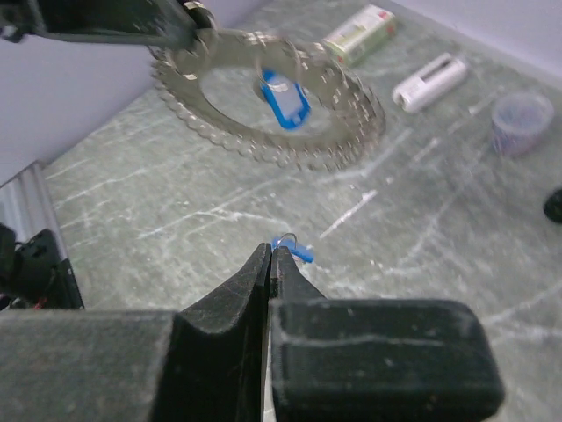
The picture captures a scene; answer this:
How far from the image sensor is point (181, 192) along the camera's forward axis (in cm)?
56.0

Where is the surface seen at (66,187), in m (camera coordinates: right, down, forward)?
(-0.421, -0.040, 0.650)

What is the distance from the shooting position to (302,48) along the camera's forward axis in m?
0.160

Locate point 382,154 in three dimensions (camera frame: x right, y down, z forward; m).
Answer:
(0.134, -0.076, 0.487)

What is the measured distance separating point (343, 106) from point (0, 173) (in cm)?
78.4

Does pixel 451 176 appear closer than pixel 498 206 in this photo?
No

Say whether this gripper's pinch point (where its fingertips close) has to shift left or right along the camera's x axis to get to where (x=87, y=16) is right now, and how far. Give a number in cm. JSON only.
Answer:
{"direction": "left", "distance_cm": 9.7}

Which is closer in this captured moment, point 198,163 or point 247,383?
point 247,383

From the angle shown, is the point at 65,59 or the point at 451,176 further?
the point at 65,59

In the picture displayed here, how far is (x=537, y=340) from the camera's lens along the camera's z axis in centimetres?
33.9

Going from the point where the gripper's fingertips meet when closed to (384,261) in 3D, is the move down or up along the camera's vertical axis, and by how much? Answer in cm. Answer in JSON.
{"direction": "down", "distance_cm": 4.7}

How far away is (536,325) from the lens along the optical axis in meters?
0.344

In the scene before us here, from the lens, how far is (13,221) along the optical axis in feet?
2.103

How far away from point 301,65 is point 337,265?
1.001ft

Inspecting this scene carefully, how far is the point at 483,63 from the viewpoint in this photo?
50.8 centimetres

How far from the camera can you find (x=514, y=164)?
42.6cm

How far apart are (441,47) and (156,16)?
521 millimetres

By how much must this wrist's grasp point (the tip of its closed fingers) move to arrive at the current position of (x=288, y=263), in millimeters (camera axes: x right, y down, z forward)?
(3, 1, -34)

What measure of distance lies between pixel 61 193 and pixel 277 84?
62.8 centimetres

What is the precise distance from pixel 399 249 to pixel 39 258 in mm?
550

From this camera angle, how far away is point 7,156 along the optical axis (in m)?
0.673

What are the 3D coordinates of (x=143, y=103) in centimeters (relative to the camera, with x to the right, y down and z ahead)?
(-29.4, -21.4, 70.0)

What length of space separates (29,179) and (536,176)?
34.12 inches

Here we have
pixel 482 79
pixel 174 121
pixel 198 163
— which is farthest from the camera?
pixel 174 121

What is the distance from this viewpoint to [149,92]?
0.712 metres

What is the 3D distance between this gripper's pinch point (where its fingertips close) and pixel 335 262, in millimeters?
296

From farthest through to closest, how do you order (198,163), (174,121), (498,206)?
(174,121), (198,163), (498,206)
